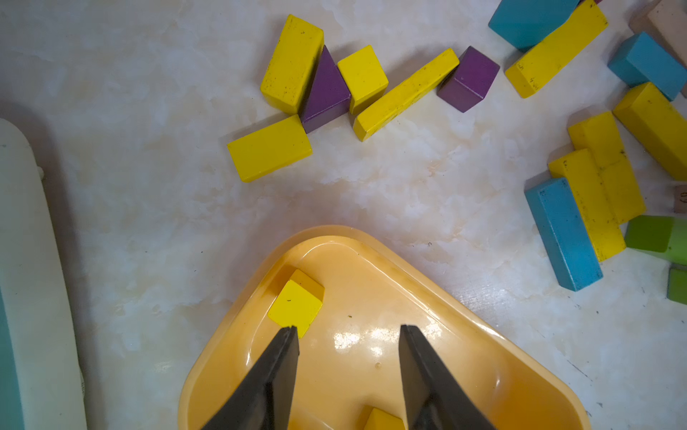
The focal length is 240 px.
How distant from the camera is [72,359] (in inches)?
6.81

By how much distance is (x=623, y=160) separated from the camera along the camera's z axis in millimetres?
210

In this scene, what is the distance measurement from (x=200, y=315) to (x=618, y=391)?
0.387m

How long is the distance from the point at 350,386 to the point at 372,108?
0.700 ft

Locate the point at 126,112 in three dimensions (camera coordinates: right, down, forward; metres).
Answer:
(-0.177, -0.070, 0.193)

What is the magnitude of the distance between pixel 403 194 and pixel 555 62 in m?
0.166

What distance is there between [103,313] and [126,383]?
0.187ft

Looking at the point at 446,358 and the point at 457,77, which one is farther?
the point at 446,358

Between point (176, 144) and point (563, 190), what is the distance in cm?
32.7

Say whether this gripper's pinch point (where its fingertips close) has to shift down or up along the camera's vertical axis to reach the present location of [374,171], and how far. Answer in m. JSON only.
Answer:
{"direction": "up", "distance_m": 0.079}

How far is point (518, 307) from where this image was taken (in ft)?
0.720

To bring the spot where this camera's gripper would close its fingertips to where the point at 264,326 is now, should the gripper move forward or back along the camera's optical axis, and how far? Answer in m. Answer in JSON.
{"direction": "forward", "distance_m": 0.101}

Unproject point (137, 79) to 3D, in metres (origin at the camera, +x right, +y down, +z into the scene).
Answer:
(-0.169, -0.095, 0.194)

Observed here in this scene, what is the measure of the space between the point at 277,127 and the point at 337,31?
96mm

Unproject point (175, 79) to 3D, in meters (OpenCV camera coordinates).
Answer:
(-0.139, -0.096, 0.196)

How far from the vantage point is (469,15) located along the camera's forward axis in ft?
0.706

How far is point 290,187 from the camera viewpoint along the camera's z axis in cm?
20.3

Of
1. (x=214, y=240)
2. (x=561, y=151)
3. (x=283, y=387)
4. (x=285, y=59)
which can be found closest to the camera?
(x=283, y=387)

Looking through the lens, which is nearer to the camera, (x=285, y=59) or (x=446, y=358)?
(x=285, y=59)

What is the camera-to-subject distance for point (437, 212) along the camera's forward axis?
0.700 feet

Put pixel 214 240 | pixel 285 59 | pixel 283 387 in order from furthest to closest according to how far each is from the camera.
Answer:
pixel 214 240 > pixel 285 59 > pixel 283 387

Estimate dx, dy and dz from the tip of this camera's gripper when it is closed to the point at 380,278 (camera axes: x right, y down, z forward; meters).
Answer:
(0.029, 0.008, 0.111)

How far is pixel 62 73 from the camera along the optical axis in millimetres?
189

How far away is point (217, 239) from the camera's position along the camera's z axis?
199 mm

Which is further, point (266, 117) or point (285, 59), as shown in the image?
point (266, 117)

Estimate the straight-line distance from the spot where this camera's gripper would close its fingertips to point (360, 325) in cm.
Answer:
11.9

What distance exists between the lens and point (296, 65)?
17.6cm
